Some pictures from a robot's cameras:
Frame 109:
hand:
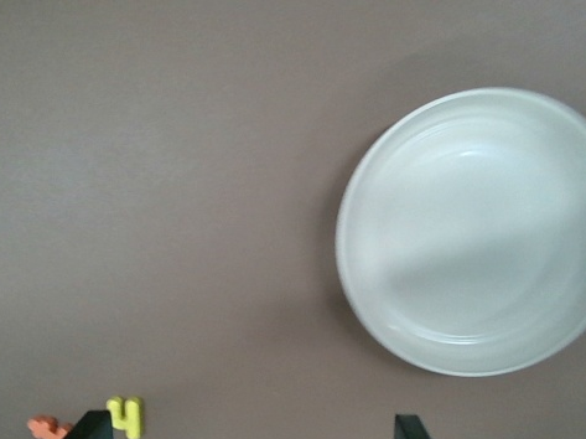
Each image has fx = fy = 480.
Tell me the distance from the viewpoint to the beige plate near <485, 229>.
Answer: 34.4 centimeters
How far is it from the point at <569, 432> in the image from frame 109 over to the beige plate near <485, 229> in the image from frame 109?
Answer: 18.0 centimeters
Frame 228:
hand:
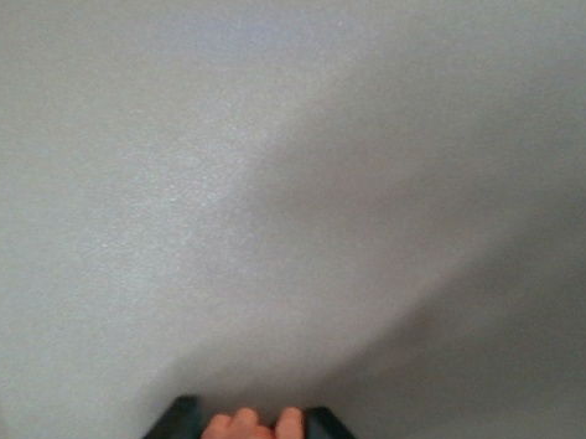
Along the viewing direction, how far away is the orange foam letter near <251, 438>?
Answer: 14.0 centimeters
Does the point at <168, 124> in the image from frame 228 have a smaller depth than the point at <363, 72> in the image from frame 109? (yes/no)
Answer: yes
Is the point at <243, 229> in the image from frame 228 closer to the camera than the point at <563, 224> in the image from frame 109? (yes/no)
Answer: yes
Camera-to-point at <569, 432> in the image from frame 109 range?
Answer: 36.6 centimeters
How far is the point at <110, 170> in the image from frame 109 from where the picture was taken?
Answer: 34.8 centimeters
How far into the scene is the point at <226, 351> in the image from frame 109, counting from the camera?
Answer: 36.2 centimeters
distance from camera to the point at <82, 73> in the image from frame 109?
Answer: 34.0 centimeters
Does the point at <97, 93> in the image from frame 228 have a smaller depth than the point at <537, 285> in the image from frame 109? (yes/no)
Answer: yes
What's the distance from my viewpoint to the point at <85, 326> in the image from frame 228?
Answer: 15.3 centimeters
